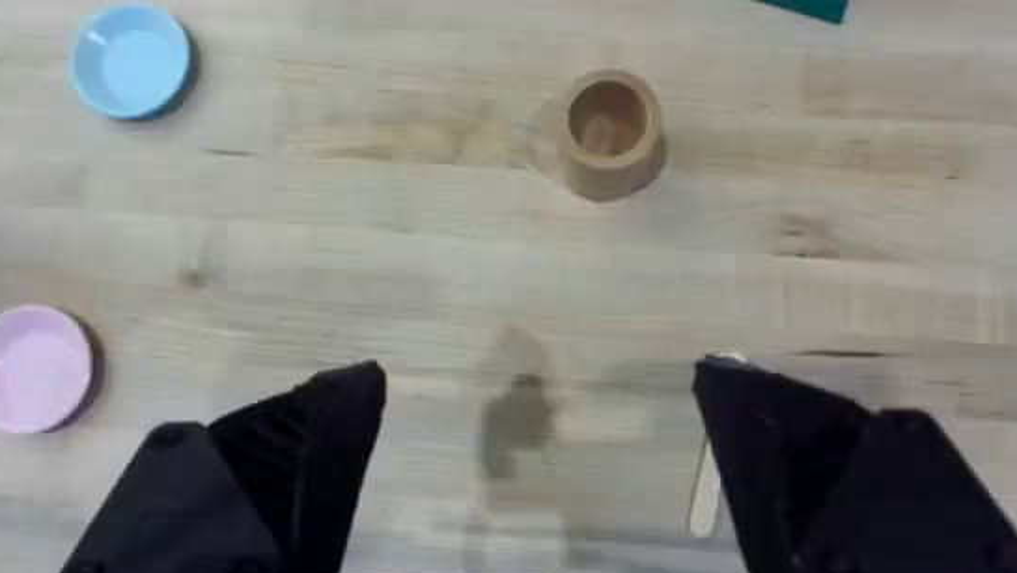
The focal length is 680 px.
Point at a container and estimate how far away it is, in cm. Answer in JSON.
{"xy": [605, 131], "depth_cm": 42.1}
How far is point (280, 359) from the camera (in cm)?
42.4
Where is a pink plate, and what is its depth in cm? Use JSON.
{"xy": [28, 366], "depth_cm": 42.5}
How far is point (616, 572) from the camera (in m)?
0.40
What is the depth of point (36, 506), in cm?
41.8
